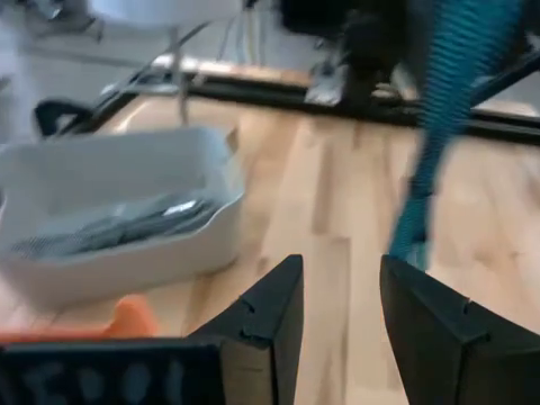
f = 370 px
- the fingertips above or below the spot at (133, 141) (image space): below
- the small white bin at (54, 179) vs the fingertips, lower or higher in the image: higher
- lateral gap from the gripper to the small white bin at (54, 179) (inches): left by 10
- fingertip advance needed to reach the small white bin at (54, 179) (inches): 9
